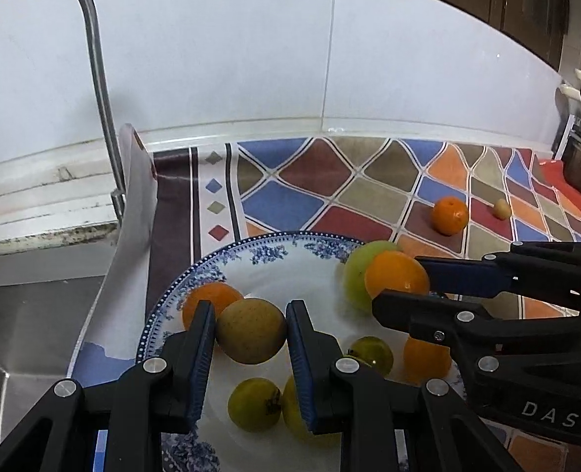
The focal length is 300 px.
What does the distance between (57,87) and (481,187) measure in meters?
0.566

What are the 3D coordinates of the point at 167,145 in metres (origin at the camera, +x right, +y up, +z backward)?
(-0.127, 0.096, -0.289)

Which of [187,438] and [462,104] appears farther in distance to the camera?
[462,104]

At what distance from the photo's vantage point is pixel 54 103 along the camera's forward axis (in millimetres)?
221

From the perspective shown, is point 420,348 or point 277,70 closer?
point 420,348

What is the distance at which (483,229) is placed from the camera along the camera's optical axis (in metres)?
0.313

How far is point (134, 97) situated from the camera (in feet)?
0.839

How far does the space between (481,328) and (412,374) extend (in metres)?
0.092

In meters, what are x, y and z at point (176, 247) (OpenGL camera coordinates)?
(-0.094, -0.010, -0.240)

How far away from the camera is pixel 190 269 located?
21.0 cm

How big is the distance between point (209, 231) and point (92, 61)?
0.172 meters

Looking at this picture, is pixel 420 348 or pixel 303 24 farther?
pixel 303 24

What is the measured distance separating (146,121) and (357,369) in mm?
306

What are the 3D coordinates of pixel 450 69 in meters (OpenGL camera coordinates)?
(0.242, 0.236, -0.348)

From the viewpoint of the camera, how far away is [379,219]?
300mm

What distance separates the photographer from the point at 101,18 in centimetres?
18.9

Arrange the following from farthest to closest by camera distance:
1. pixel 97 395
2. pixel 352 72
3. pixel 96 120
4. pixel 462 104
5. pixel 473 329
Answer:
pixel 462 104, pixel 352 72, pixel 96 120, pixel 473 329, pixel 97 395

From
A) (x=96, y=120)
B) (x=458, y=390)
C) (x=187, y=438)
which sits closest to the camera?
(x=187, y=438)

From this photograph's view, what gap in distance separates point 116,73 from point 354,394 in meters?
0.319

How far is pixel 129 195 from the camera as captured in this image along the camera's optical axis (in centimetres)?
19.8

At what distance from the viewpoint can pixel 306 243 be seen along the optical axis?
0.808 feet

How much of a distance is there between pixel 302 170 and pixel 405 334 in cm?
21.5

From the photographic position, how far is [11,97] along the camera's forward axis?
19.1cm
